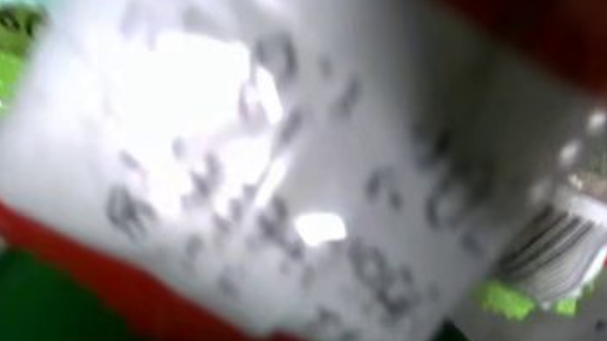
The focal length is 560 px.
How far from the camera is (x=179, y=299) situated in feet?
0.115

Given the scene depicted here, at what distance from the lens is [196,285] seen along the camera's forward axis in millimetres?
33

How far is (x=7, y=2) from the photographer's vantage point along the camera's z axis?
0.053 m

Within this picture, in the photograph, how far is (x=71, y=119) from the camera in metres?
0.031

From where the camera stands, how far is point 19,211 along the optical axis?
35 millimetres

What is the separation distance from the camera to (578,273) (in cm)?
8.9

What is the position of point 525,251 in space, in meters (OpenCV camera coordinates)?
(0.032, 0.012, 0.085)

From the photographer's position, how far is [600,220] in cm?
8.3

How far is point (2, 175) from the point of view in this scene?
0.034 m

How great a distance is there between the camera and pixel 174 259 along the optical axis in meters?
0.033

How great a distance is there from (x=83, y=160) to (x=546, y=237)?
0.070 m

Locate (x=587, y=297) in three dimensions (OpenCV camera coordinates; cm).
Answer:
(5.6, 2.5, 11.6)

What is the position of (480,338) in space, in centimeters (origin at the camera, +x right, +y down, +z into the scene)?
(3.6, 3.5, 11.7)
